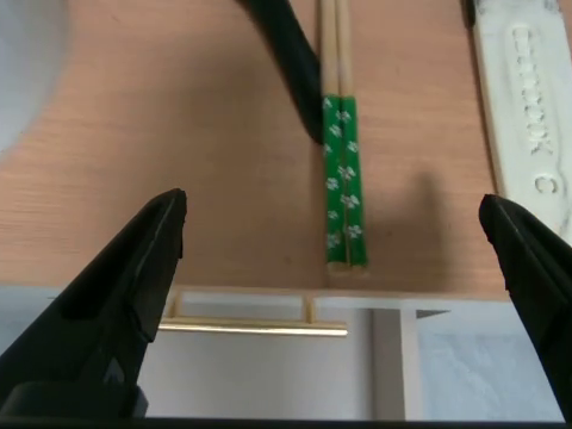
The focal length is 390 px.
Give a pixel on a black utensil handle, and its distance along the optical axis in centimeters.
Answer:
[284, 54], 18.8 centimeters

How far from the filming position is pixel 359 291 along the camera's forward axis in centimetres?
16.2

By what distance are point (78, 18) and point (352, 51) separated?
14.3 cm

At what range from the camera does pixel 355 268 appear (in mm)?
145

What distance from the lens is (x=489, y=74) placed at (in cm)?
18.6

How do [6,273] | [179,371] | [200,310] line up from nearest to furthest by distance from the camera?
[6,273]
[200,310]
[179,371]

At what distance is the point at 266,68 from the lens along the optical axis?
0.198 meters

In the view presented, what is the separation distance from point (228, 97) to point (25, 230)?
0.105m

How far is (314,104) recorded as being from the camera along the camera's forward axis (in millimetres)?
181

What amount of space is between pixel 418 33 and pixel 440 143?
0.232 feet

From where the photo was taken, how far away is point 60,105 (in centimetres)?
18.5

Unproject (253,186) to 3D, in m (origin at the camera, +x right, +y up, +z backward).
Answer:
(-0.014, 0.013, -0.175)

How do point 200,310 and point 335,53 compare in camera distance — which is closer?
point 335,53

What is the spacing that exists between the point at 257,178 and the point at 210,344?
1.372 feet

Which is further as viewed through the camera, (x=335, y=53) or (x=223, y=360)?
(x=223, y=360)

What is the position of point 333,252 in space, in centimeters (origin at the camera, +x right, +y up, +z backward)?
(1.8, -1.4, -14.6)

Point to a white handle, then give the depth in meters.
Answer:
(535, 107), 0.177 meters

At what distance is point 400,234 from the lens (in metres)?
0.169

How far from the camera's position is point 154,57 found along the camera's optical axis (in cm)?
19.9
